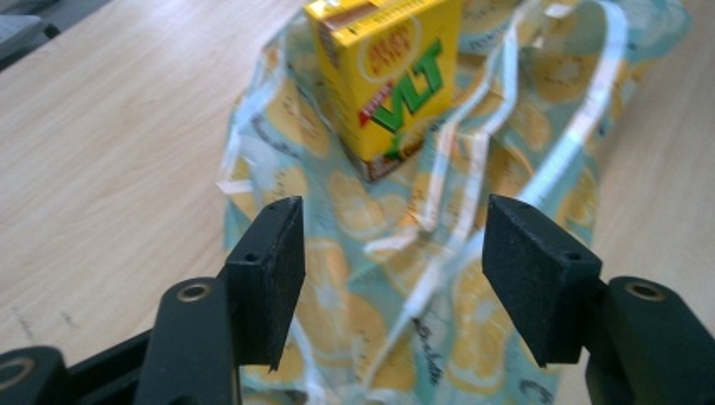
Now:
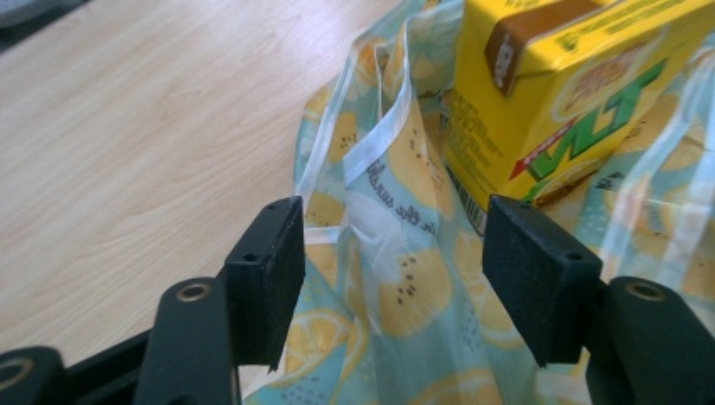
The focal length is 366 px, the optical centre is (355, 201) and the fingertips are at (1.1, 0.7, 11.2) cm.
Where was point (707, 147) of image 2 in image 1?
[504, 97]
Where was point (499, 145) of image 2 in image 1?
[348, 104]
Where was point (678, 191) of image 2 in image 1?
[478, 128]
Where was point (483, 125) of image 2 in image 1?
[338, 93]
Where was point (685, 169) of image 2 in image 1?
[489, 114]
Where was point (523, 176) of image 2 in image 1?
[374, 126]
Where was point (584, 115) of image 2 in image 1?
[399, 79]
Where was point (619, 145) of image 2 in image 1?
[449, 104]
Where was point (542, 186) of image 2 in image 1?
[400, 138]
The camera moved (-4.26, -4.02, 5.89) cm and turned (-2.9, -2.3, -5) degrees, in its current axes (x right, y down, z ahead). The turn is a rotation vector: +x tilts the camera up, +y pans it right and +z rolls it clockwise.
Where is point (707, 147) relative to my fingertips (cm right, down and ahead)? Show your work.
In image 1: (504, 97)
Lens distortion: small
Corrected for the turn = (504, 97) rotated by (2.9, 2.3, 5) degrees = (534, 89)
Disparity in x = 534 − 707 = -173 px
Pixels from centre = 534 − 355 = 179 px
Depth = (focal length × move right − pixels from centre × move ahead) ÷ disparity = (366 × (-4.26) − 179 × 5.89) ÷ (-173) = (-1559.16 − 1054.31) ÷ (-173) = -2613.47 ÷ (-173) = 15.1 cm
Right of the camera = (x − centre x) × depth ÷ focal length = (707 − 355) × 15.1 ÷ 366 = 14.5 cm
Down from the camera = (y − centre y) × depth ÷ focal length = (147 − 201) × 15.1 ÷ 366 = -2.2 cm
Offset = (right, down, depth) − fingertips = (14.5, -2.2, 15.1) − (1.1, 0.7, 11.2) = (13.4, -2.9, 3.9) cm
Between the fingers? no
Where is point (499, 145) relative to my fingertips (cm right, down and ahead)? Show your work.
In image 1: (348, 104)
Lens distortion: small
Corrected for the turn = (348, 104) rotated by (2.9, 2.3, 5) degrees = (372, 84)
Disparity in x = 372 − 499 = -127 px
Pixels from centre = 372 − 355 = 17 px
Depth = (focal length × move right − pixels from centre × move ahead) ÷ disparity = (366 × (-4.26) − 17 × 5.89) ÷ (-127) = (-1559.16 − 100.13) ÷ (-127) = -1659.29 ÷ (-127) = 13.1 cm
Right of the camera = (x − centre x) × depth ÷ focal length = (499 − 355) × 13.1 ÷ 366 = 5.2 cm
Down from the camera = (y − centre y) × depth ÷ focal length = (145 − 201) × 13.1 ÷ 366 = -2.0 cm
Offset = (right, down, depth) − fingertips = (5.2, -2.0, 13.1) − (1.1, 0.7, 11.2) = (4.1, -2.7, 1.9) cm
Between the fingers? no
